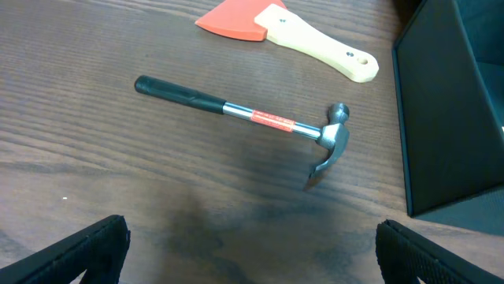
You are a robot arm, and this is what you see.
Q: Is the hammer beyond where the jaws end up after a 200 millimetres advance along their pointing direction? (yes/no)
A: no
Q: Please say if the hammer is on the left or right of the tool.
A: right
